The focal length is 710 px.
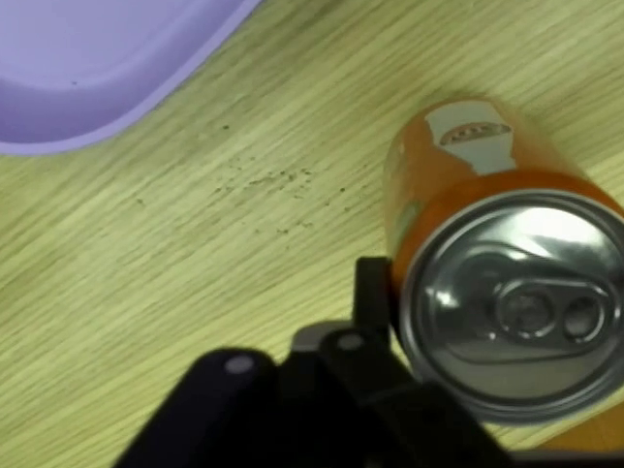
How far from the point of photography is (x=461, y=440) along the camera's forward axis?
0.299 feet

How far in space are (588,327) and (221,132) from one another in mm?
151

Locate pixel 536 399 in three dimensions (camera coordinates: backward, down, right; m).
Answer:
(-0.148, 0.035, 0.048)

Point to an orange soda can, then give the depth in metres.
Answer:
(478, 134), 0.178 metres

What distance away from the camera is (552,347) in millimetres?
146

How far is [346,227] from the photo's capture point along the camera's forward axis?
0.261 m

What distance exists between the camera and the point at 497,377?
149mm

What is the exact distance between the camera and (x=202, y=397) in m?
0.111

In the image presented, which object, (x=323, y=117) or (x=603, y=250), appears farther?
(x=323, y=117)

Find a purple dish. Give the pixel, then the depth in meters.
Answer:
(76,5), 0.241 meters

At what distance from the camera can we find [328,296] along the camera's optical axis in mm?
272

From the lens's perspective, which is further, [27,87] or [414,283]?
[27,87]

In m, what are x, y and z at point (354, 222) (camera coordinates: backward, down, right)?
(-0.260, -0.004, 0.016)

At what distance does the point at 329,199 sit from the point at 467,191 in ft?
0.369

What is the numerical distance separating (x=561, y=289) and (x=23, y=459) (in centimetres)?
25.2

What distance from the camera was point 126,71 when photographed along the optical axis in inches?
9.67

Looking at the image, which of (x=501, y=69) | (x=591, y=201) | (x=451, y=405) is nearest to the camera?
(x=451, y=405)

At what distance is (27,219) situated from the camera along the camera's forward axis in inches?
10.66

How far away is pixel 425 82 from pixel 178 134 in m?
0.088
